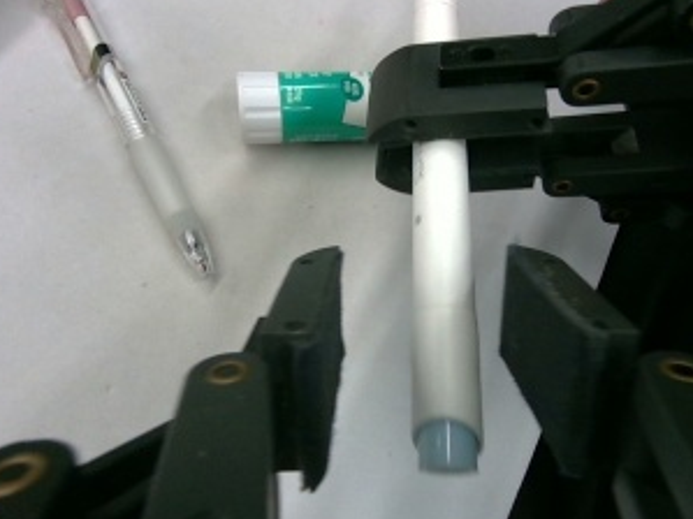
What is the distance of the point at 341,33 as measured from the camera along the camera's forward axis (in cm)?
21.5

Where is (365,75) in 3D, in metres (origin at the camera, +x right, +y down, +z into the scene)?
(0.007, -0.066, 0.179)

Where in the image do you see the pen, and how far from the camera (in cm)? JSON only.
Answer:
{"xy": [439, 276], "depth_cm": 10.4}

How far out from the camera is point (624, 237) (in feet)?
0.657

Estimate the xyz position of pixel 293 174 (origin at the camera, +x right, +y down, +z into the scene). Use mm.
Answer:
(-20, -32, 190)

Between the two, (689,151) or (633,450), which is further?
(689,151)

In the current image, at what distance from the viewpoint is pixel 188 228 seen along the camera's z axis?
171mm

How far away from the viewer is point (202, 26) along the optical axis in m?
0.206

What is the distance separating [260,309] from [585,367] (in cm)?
12.2

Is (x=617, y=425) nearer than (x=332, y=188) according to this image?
Yes

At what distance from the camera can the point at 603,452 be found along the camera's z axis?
7.1 cm

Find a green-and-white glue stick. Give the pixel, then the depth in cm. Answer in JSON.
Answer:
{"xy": [304, 105], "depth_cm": 17.2}

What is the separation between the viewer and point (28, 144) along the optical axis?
0.594 ft

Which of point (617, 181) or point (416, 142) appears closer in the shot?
point (416, 142)

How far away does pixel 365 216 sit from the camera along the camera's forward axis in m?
0.189

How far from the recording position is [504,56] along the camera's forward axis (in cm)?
8.9

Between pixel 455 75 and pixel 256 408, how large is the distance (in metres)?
0.067

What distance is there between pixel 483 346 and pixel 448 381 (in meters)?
0.090

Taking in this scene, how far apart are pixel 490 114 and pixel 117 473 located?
7.9 centimetres
